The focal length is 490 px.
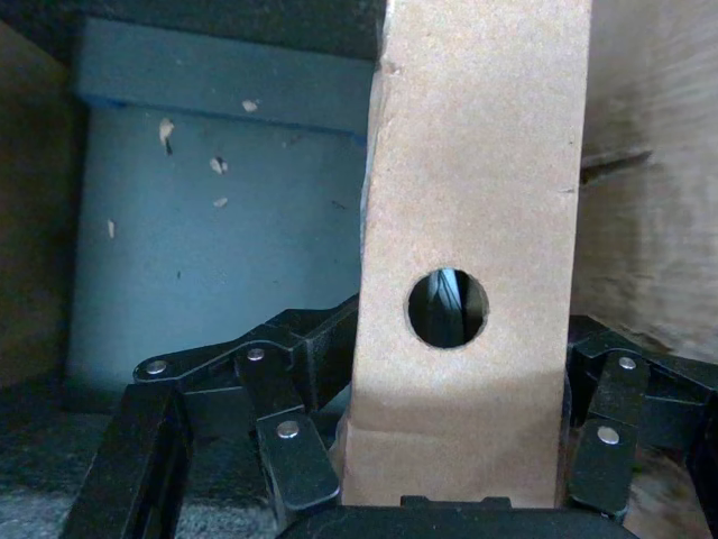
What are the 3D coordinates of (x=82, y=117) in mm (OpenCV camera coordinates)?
(-188, -104, 351)

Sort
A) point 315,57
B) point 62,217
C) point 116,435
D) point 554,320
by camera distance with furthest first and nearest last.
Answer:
point 62,217 > point 315,57 > point 554,320 > point 116,435

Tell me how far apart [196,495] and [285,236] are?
0.15m

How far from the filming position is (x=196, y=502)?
0.691 ft

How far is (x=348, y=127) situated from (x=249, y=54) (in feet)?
0.21

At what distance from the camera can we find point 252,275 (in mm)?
302

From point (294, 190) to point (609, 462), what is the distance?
247mm

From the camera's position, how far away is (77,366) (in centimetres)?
30.7

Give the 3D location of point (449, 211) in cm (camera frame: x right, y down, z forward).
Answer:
(2.2, -1.4, 11.6)

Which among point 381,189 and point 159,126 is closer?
point 381,189

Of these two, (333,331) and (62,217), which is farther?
(62,217)

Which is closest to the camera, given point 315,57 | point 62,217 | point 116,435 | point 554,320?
point 116,435

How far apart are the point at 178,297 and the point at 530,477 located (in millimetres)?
242

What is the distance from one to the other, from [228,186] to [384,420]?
0.22 meters

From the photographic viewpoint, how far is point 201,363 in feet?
0.37

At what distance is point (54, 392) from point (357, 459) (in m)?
0.28

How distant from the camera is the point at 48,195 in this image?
1.071ft

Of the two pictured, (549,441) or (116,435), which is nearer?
(116,435)

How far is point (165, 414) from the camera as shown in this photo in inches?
3.79

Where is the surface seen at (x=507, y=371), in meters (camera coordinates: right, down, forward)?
(0.036, 0.024, 0.114)

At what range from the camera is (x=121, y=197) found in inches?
11.76

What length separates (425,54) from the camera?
0.12 meters

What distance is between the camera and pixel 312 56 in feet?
0.89
